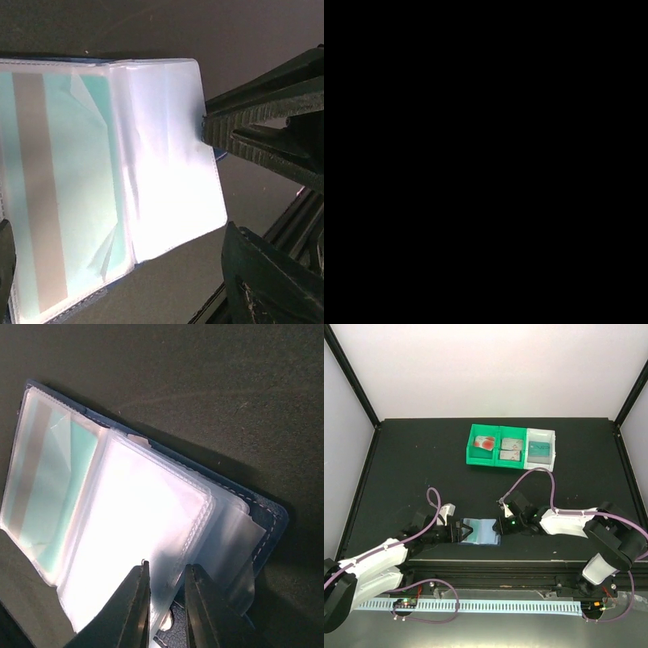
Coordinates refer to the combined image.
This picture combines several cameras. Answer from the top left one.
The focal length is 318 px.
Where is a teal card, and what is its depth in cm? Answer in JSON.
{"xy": [92, 179], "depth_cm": 13.1}
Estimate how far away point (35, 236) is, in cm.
11.3
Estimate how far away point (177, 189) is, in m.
0.165
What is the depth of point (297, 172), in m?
0.162
